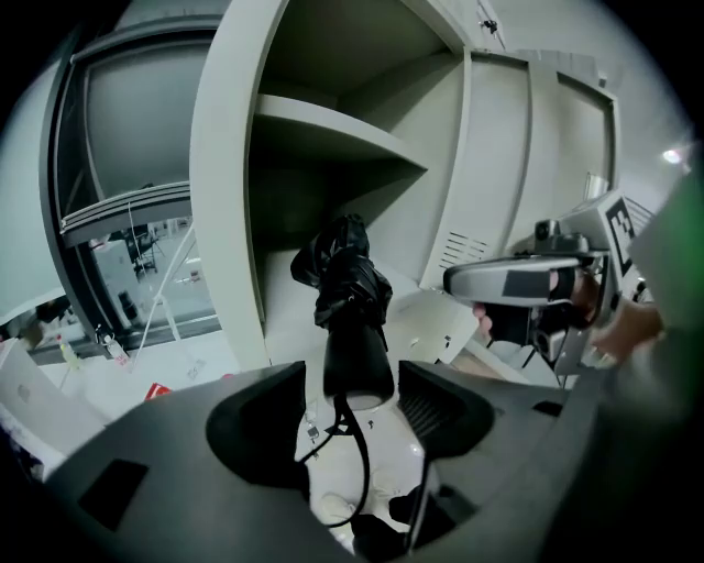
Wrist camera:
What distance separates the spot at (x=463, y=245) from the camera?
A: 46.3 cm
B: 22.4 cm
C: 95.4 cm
B
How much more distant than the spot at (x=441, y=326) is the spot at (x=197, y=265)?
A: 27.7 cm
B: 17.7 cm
A
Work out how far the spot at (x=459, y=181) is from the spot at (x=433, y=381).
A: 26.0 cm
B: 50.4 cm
A
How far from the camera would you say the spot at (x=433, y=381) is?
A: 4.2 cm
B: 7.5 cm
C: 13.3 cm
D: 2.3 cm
B
